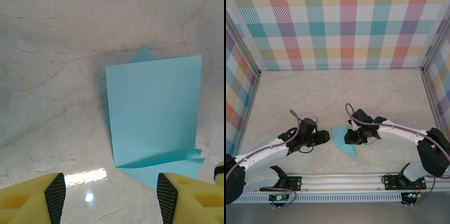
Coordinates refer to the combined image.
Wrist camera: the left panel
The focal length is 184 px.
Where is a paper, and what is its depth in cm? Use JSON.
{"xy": [154, 107], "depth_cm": 17.3}
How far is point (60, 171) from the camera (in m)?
0.149
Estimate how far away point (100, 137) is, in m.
0.169
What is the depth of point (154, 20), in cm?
20.0
